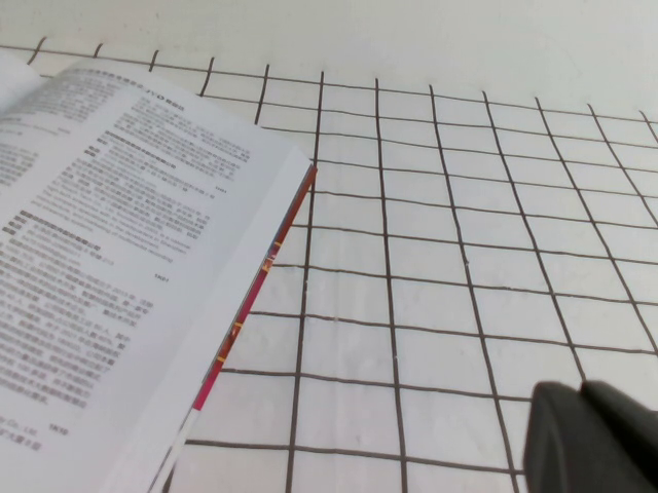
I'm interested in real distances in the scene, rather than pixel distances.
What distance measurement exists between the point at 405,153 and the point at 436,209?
69mm

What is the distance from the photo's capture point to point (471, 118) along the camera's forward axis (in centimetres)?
51.9

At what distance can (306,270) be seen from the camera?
1.164ft

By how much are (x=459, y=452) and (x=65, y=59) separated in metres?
0.434

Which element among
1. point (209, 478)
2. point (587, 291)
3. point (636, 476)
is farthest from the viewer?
point (587, 291)

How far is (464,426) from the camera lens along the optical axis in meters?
0.288

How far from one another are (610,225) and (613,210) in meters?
0.021

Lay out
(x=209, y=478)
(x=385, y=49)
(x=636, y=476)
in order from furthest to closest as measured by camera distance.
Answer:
1. (x=385, y=49)
2. (x=209, y=478)
3. (x=636, y=476)

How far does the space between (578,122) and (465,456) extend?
364 millimetres

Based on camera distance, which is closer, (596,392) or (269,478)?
(596,392)

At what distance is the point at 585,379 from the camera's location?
1.048 feet

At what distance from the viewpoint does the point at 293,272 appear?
1.156 feet

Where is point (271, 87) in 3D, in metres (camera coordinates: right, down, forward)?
(-0.046, -0.142, 0.516)

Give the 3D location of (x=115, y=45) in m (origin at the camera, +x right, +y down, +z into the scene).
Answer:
(-0.180, -0.183, 0.535)

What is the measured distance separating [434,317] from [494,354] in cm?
3.6

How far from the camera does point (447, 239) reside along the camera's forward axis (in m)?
0.393

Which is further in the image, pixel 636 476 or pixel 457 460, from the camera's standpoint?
pixel 457 460

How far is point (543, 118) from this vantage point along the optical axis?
53.5cm

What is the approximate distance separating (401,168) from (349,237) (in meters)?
0.094

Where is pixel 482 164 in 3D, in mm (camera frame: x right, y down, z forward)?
(116, -71, 468)

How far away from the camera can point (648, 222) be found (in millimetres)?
436

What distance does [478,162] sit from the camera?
1.540ft

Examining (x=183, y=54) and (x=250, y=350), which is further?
(x=183, y=54)
